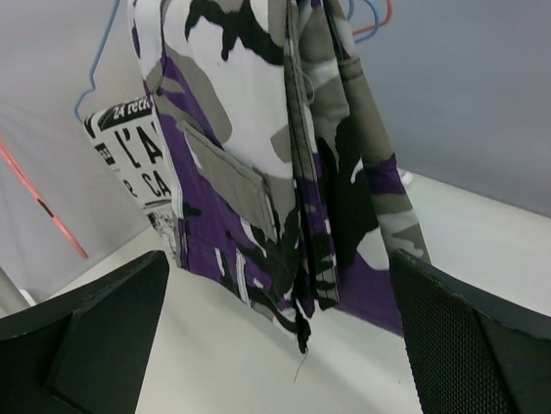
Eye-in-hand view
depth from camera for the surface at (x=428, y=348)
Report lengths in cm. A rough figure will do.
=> about 11 cm
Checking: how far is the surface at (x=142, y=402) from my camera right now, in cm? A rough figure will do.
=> about 45 cm
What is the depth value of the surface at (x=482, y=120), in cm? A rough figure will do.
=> about 57 cm
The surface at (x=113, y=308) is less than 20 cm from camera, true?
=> yes
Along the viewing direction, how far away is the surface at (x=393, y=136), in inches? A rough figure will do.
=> about 28 in
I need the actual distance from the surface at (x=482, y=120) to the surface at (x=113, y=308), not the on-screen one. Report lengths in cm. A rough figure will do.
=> about 61 cm
